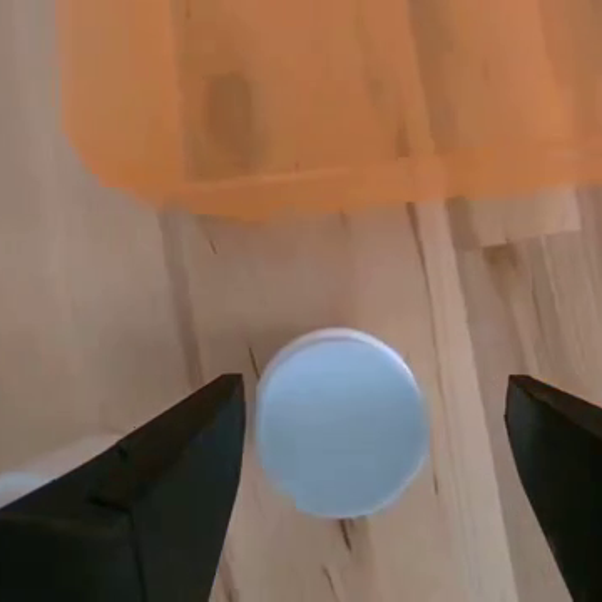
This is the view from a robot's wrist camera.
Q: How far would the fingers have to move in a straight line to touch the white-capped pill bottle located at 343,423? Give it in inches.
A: 0.4 inches
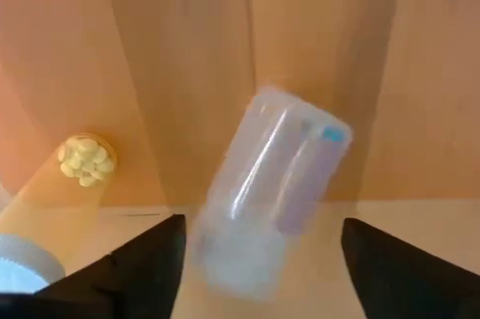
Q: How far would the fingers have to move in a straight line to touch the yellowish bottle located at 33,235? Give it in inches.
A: 2.8 inches
